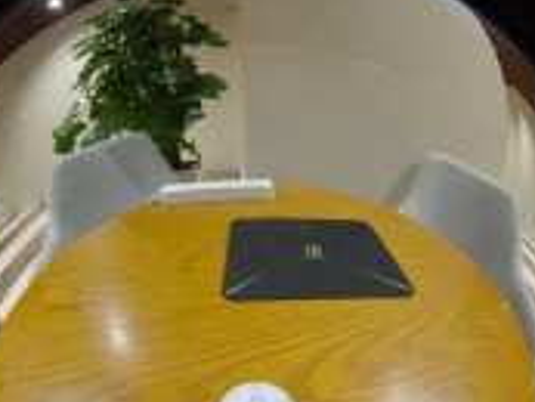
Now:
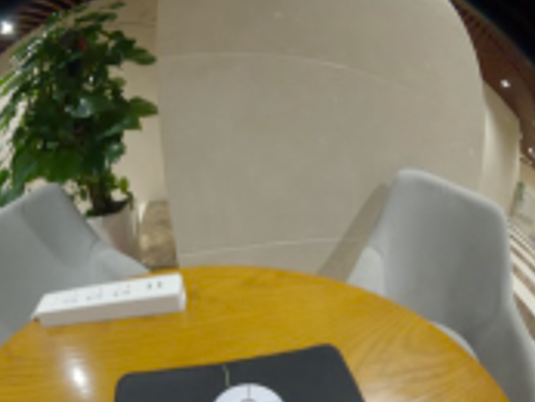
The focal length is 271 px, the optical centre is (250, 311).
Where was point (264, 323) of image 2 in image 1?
[324, 209]
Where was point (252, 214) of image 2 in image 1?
[310, 174]
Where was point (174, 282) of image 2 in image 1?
[267, 182]
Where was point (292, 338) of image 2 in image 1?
[341, 217]
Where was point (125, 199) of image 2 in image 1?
[193, 160]
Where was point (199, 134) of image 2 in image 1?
[274, 107]
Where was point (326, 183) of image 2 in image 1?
[370, 157]
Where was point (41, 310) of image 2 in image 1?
[163, 192]
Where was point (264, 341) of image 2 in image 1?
[324, 216]
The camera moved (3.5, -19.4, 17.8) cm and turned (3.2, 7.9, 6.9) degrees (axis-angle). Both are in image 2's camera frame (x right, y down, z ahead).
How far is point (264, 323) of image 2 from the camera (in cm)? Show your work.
Match in image 1: (324, 209)
Lens distortion: too large to triangulate
Depth by eye ≈ 33.2 cm
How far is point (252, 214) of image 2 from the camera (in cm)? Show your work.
Match in image 1: (310, 174)
Lens distortion: too large to triangulate
Depth by eye ≈ 80.9 cm
